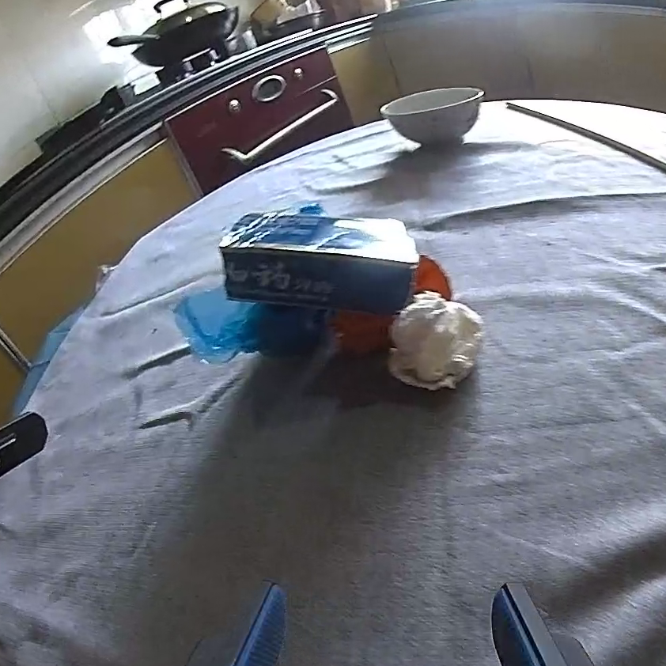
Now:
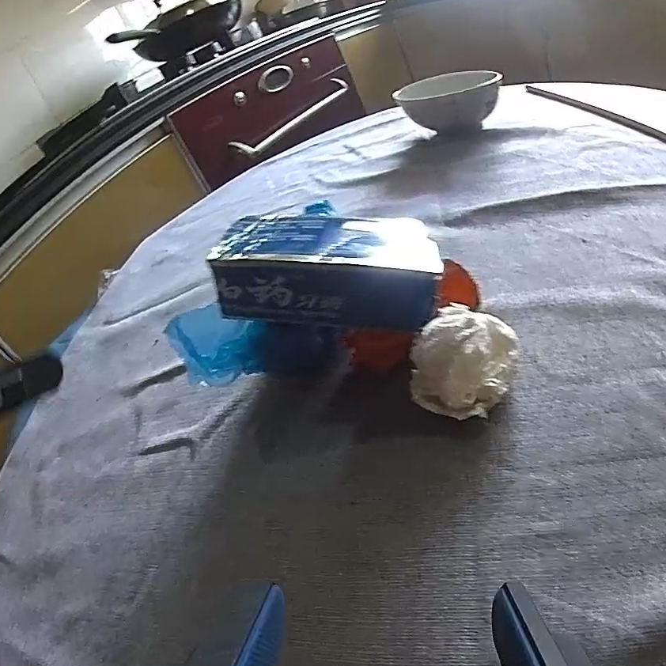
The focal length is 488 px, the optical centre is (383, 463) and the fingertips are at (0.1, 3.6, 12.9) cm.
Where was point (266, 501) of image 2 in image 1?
[258, 463]
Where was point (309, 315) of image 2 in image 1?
[304, 298]
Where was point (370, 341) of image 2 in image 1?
[354, 324]
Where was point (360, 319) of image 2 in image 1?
[346, 303]
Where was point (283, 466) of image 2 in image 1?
[274, 433]
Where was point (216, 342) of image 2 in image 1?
[219, 322]
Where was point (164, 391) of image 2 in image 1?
[163, 372]
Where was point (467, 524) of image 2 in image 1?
[435, 476]
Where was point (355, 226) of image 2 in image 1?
[345, 224]
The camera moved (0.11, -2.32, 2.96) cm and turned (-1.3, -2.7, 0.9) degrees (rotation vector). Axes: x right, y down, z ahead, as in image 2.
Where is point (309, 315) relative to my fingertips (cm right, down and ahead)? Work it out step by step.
In image 1: (304, 298)
Lens distortion: too large to triangulate
Depth ~ 18.9 cm
Right of the camera ~ -3.0 cm
Down from the camera ~ -6.0 cm
From the fingertips = (right, down, depth) - fingertips = (-3.0, -6.0, 18.9) - (0.1, 3.6, 12.9) = (-3.1, -9.6, 6.0) cm
If I closed now, would that point be between the fingertips? no
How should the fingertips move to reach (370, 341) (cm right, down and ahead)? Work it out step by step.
In image 1: (354, 324)
Lens distortion: too large to triangulate
Depth ~ 23.0 cm
Right of the camera ~ -0.6 cm
Down from the camera ~ -5.9 cm
From the fingertips = (right, down, depth) - fingertips = (-0.6, -5.9, 23.0) - (0.1, 3.6, 12.9) = (-0.7, -9.5, 10.1) cm
If I closed now, would that point be between the fingertips? no
